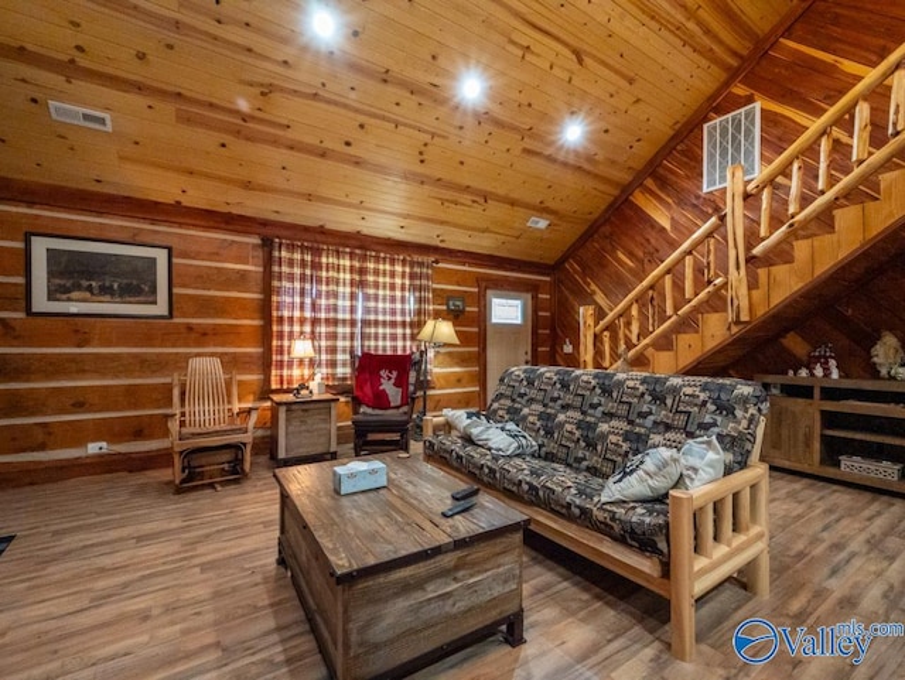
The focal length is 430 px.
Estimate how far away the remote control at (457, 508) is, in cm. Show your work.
Edge pixels: (441, 513), (476, 500)
Physical size across the view ≈ 15.0 cm
Size in pixels = √((476 - 441)² + (513 - 500)²) = 37 px
Depth = focal length · physical size / size in pixels = 430 · 15.0 / 37 = 174.3 cm
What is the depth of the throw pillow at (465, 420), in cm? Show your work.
Edge pixels: (445, 419), (490, 421)
Physical size across the view ≈ 32.0 cm
Size in pixels = √((490 - 445)² + (421 - 419)²) = 45 px
Depth = focal length · physical size / size in pixels = 430 · 32.0 / 45 = 305.8 cm
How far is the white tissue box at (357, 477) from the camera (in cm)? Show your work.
Edge pixels: (333, 481), (387, 470)
Physical size across the view ≈ 24.6 cm
Size in pixels = √((387 - 333)² + (481 - 470)²) = 55 px
Depth = focal length · physical size / size in pixels = 430 · 24.6 / 55 = 192.3 cm
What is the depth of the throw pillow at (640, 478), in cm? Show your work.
Edge pixels: (605, 483), (681, 476)
Physical size across the view ≈ 32.1 cm
Size in pixels = √((681 - 605)² + (483 - 476)²) = 76 px
Depth = focal length · physical size / size in pixels = 430 · 32.1 / 76 = 181.6 cm
